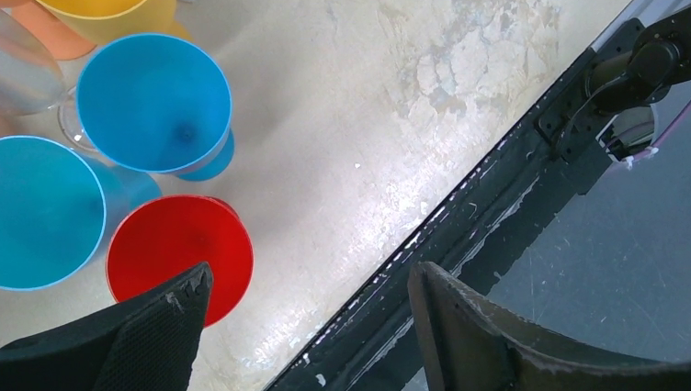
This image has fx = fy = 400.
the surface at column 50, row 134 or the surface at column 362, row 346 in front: surface at column 50, row 134
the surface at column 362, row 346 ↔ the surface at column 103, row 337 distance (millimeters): 379
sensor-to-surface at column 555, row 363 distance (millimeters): 61
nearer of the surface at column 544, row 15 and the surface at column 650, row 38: surface at column 650, row 38
